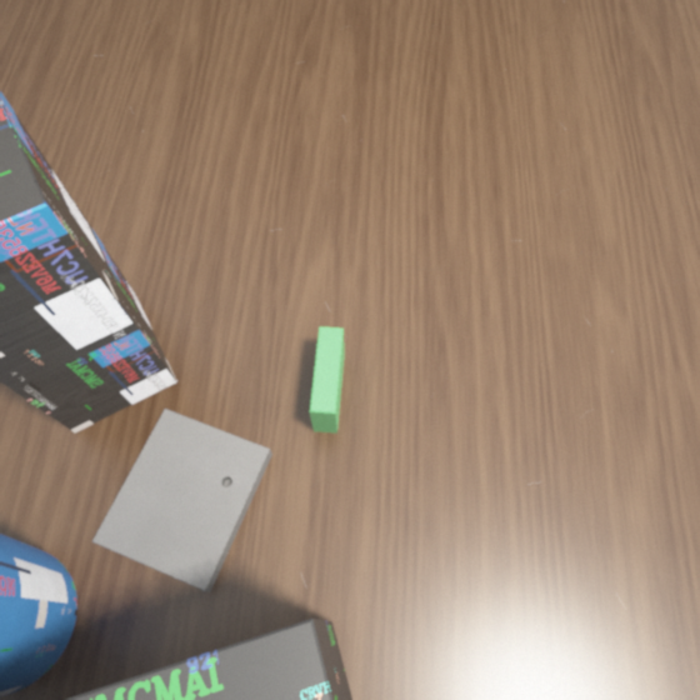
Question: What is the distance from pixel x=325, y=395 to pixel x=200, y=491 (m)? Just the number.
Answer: 0.094

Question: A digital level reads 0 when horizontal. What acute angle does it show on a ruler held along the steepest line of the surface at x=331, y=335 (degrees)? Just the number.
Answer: 0

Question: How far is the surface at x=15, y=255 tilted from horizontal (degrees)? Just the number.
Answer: 90

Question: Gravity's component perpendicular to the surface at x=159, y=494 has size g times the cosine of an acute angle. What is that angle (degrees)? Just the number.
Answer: 0

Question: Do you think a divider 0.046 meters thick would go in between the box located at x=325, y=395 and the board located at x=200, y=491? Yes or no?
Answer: no

